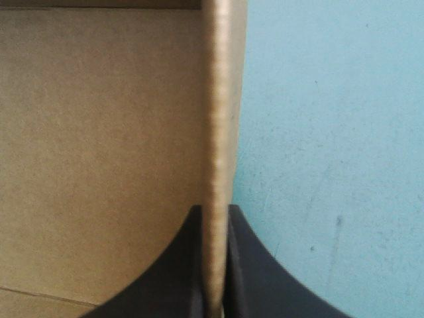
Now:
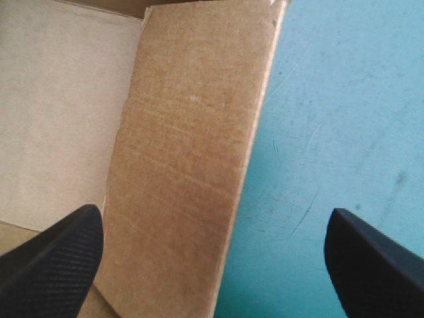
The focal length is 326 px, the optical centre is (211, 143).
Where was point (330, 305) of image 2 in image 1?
out of view
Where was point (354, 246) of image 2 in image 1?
on the gripper
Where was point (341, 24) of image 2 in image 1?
[271, 118]
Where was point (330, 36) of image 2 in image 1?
[266, 127]
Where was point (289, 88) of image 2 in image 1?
[244, 165]
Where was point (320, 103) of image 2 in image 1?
[268, 172]
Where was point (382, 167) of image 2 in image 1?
[323, 214]
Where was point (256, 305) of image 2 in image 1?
out of view
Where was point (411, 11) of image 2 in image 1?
[317, 104]
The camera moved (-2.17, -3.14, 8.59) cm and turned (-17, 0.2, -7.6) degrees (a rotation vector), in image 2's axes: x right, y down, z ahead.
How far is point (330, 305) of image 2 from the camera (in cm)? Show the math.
Same point in image 1: out of view, so can't triangulate
Depth by eye: about 25.2 cm
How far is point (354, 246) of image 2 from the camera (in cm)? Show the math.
Same point in image 1: it moves with the camera, so can't triangulate
Depth by eye: about 10.1 cm
